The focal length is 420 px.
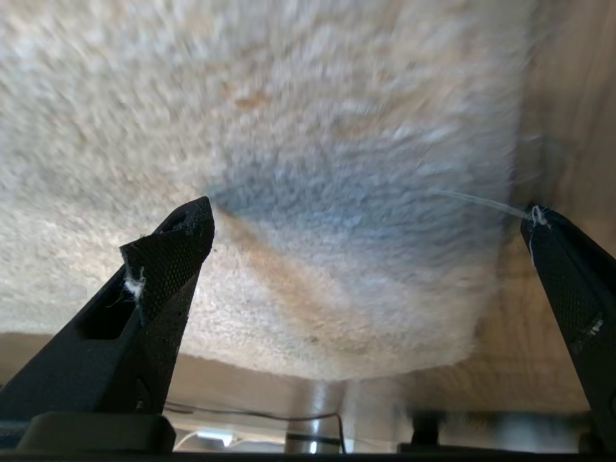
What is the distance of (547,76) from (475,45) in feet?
0.062

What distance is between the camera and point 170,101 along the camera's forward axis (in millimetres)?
109

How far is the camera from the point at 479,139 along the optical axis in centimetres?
10.6

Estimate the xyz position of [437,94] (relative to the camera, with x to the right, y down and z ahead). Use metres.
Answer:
(0.030, -0.032, 0.096)

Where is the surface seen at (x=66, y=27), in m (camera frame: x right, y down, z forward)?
(-0.054, -0.046, 0.098)

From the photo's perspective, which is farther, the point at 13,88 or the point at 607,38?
the point at 13,88

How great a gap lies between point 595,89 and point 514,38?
0.025 m

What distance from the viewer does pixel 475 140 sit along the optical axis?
0.348 feet

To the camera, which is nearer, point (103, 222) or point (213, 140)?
point (213, 140)

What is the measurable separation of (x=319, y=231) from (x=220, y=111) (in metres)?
0.054

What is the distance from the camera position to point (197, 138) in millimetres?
119

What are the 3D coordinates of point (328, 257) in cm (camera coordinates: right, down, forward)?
(0.7, 1.0, 15.9)

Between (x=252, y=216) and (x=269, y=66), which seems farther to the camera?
(x=252, y=216)

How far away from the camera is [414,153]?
111mm

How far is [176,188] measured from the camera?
0.138m

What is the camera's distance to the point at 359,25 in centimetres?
8.7

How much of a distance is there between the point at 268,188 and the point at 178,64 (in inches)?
1.71

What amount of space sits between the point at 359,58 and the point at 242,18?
2.6 centimetres

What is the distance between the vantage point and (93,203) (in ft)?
0.505

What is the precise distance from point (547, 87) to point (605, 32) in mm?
14

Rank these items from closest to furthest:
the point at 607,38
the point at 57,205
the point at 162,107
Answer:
the point at 607,38, the point at 162,107, the point at 57,205

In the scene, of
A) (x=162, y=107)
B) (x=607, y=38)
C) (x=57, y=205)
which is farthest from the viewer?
(x=57, y=205)

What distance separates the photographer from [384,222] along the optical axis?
5.34 inches
